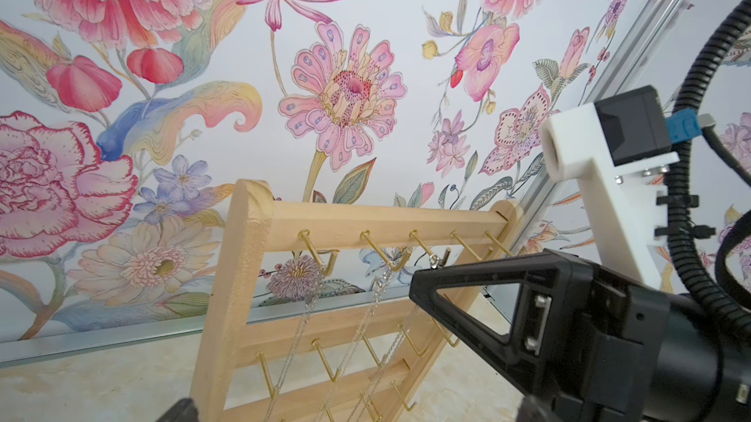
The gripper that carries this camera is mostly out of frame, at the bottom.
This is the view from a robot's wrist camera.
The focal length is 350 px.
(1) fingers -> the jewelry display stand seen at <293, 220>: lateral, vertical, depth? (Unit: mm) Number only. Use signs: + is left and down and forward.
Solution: [33, -11, 92]
